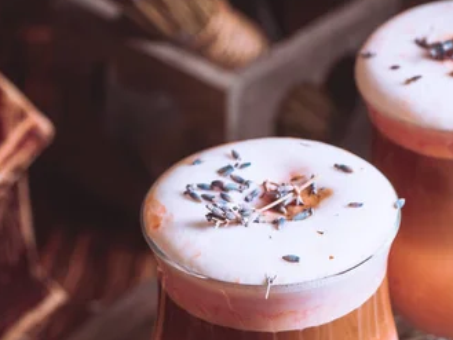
the white foam topping near <265, 245> width (centimeters): 7.0
length estimate for the glass rim near <260, 284> (centimeters): 6.8
which nearer the wooden crate near <190, 90> vs the white foam topping near <265, 245>: white foam topping
camera range to the glass rim near <260, 284> (centimeters): 56.0
point-to-point distance the wooden crate near <190, 90>–the white foam topping near <265, 245> (centimeters): 27.3
